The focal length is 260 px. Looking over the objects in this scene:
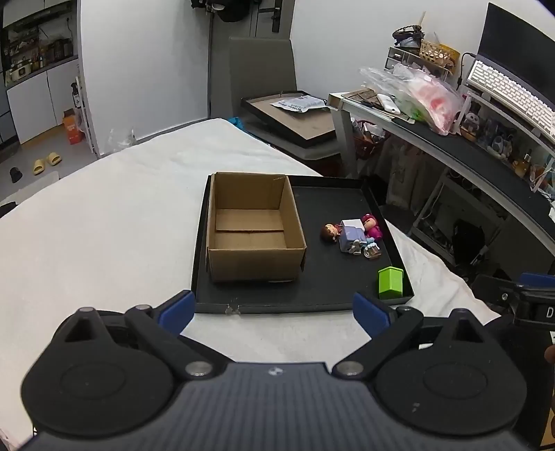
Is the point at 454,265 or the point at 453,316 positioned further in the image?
the point at 454,265

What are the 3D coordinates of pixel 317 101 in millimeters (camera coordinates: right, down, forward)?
(198, -587, 1058)

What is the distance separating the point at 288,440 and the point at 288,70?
135.9 cm

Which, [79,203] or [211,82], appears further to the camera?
[211,82]

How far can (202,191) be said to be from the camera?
2.049ft

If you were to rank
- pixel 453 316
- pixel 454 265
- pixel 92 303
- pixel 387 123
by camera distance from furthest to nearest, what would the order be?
pixel 454 265 → pixel 387 123 → pixel 92 303 → pixel 453 316

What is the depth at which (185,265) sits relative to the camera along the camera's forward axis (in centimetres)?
46.3

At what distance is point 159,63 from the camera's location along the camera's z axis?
1341 mm

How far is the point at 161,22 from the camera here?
3.726 feet

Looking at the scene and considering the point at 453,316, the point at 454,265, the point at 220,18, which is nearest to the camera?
the point at 453,316

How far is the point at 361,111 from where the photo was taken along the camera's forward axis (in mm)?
579

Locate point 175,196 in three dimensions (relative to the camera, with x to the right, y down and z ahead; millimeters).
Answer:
(-243, -87, 603)

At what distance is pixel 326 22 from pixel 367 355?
4.269 feet

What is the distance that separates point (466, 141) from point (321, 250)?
1.847ft

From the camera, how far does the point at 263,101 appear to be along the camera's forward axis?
1.017m

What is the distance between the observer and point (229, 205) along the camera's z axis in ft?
1.831

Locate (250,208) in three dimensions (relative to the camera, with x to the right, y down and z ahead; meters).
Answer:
(-0.052, -0.051, 0.570)

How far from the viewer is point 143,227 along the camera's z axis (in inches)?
20.41

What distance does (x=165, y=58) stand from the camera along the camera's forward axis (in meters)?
1.344

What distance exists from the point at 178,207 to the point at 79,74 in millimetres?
1520

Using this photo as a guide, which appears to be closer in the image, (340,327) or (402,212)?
(340,327)

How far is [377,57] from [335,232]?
82.4cm

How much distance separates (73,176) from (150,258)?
0.496 metres
